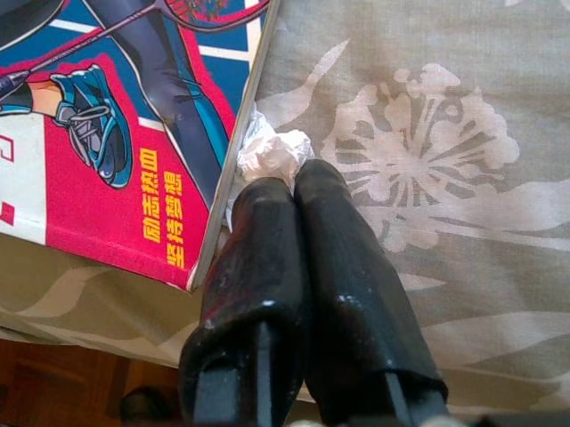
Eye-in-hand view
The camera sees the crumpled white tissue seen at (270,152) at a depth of 118mm.
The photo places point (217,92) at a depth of 107mm.
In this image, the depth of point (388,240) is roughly 112mm.
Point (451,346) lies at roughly 115mm from the camera.
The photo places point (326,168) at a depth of 113mm.
